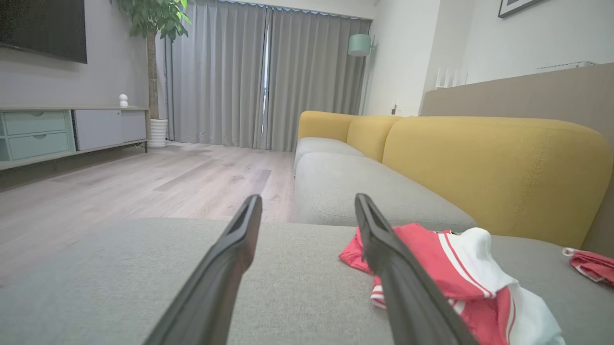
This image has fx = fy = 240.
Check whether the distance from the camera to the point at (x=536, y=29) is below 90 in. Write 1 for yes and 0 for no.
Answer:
1
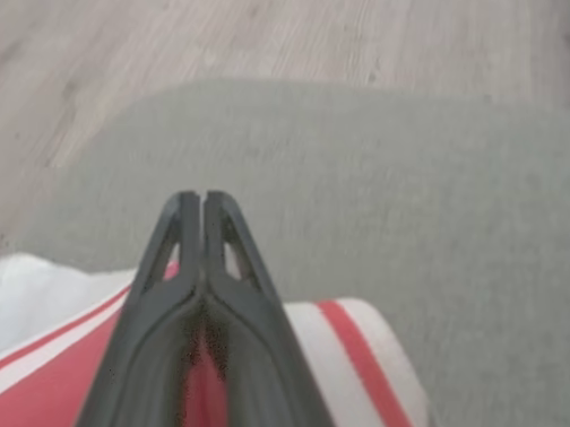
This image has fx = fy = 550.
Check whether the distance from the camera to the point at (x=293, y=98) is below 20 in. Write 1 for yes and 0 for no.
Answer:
1
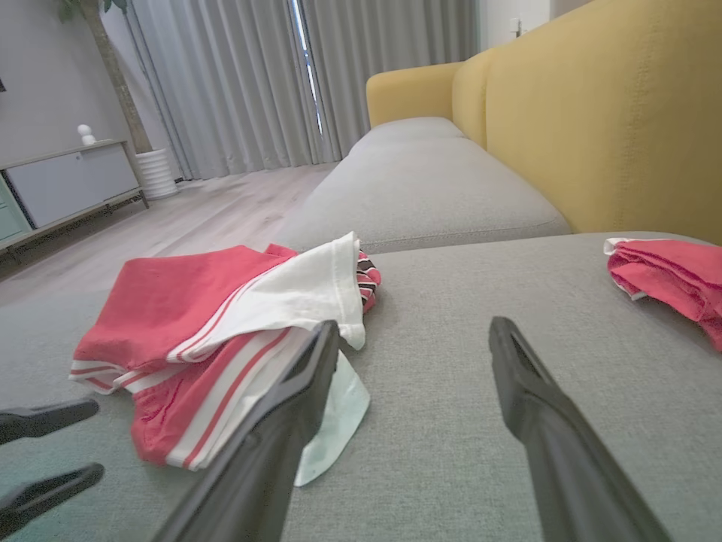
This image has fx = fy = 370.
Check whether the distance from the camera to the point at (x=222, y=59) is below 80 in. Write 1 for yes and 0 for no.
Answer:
0
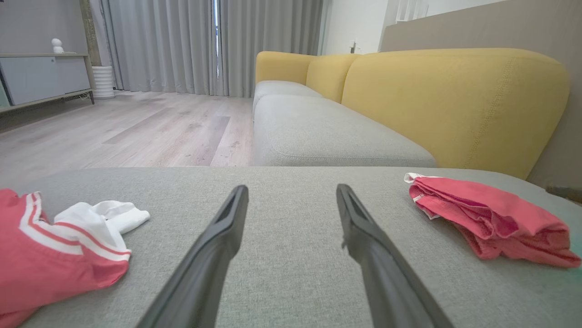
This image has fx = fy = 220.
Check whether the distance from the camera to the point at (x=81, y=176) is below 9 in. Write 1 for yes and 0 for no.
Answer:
0
